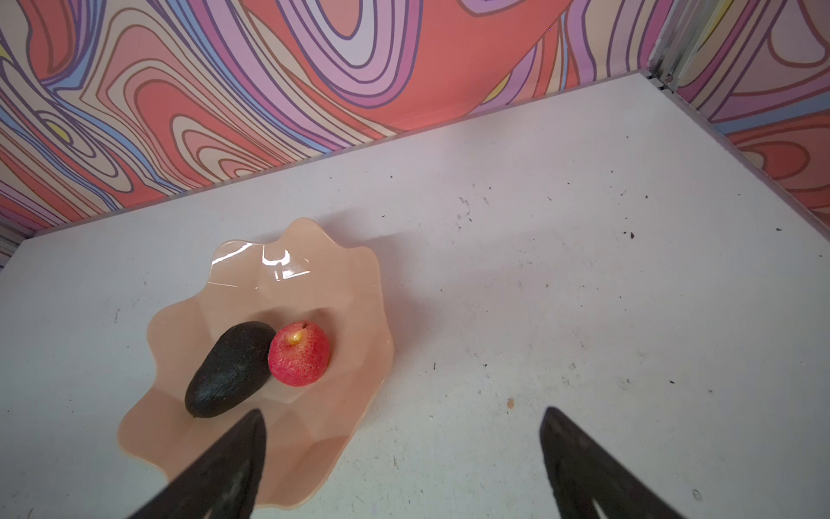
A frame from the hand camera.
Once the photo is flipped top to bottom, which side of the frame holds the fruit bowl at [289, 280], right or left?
Left.
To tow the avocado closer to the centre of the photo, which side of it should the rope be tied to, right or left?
Right.
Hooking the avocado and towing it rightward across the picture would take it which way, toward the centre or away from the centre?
Toward the centre.
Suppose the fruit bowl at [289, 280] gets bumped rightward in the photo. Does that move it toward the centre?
Yes.
